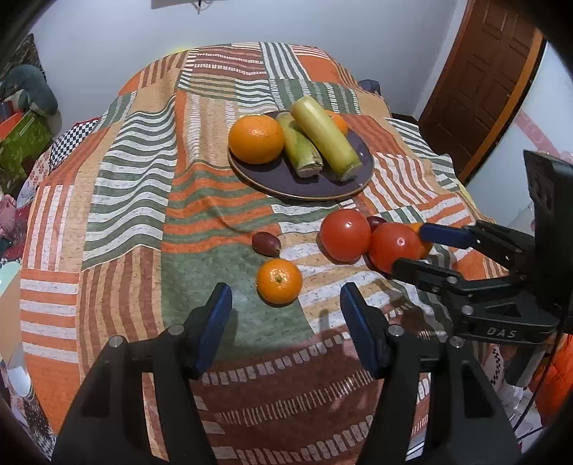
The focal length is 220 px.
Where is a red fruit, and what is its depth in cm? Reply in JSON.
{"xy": [345, 231], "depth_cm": 17.1}
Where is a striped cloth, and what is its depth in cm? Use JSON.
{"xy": [146, 217], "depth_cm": 17.9}
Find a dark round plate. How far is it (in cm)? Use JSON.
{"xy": [277, 176], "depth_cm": 25.0}
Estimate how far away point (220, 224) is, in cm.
20.3
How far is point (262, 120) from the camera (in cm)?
22.6
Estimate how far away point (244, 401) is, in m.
0.11
